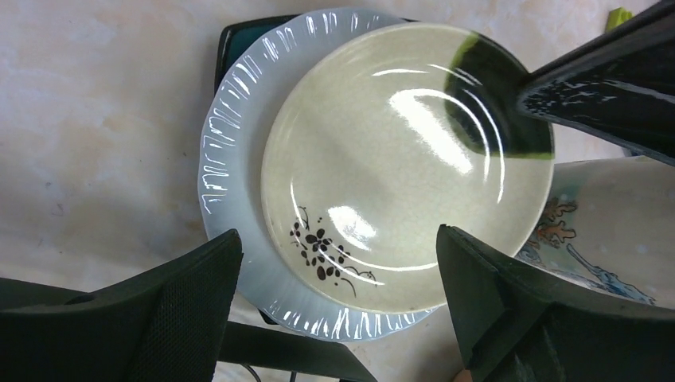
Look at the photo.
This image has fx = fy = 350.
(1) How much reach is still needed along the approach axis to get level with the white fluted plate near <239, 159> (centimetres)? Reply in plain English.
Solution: 3.5 cm ahead.
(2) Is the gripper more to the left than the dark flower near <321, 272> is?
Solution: No
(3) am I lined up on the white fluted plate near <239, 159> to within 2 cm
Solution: No
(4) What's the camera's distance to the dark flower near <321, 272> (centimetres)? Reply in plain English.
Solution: Maybe 17.8 cm.
